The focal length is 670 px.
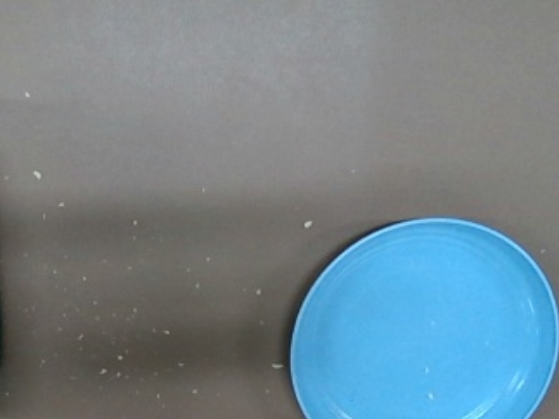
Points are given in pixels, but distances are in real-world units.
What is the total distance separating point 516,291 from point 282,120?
0.21 m

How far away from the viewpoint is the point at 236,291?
49.6 cm

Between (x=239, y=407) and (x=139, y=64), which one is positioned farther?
(x=239, y=407)

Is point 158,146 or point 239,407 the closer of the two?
point 158,146

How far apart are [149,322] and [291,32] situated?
0.23 m

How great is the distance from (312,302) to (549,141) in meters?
0.20

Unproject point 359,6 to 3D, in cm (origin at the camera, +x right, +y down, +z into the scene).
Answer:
(5.2, -13.5, 47.9)

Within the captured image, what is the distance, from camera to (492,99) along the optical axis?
50.1 cm

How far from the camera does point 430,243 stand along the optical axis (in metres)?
0.50

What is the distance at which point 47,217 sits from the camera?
18.45 inches

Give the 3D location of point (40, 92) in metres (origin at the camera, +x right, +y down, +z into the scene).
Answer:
(-0.165, -0.080, 0.457)

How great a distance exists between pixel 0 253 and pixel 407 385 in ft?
1.05

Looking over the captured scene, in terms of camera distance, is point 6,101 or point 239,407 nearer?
point 6,101

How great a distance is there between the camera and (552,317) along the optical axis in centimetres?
50.8

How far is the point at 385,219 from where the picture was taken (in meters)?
0.50

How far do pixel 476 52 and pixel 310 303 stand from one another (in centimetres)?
20.8

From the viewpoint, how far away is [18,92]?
455mm

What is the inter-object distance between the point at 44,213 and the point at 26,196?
0.056ft

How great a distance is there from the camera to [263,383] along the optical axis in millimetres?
509

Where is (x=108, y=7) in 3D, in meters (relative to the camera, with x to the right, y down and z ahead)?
(-0.116, -0.135, 0.456)

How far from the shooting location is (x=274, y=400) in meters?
0.51
